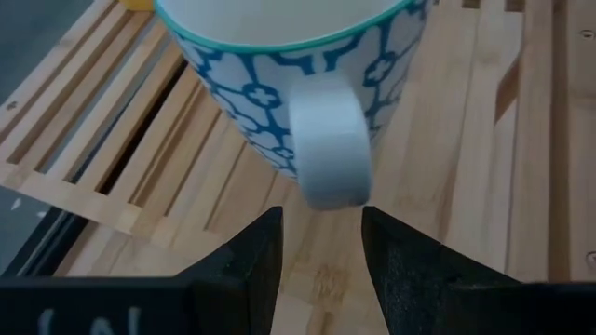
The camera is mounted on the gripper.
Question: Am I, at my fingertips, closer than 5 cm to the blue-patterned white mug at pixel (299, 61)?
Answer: Nope.

